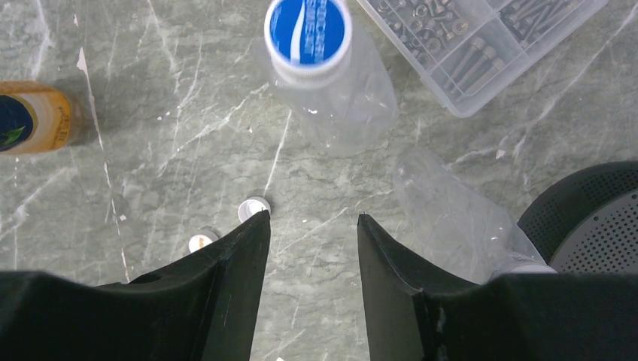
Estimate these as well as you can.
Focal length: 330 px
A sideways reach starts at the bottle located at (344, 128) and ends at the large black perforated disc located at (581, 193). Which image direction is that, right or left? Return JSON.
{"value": "right"}
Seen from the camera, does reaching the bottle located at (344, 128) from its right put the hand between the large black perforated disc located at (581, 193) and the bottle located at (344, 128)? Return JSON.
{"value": "yes"}
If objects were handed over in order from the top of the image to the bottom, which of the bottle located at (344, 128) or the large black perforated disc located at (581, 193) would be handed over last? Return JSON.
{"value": "the large black perforated disc"}
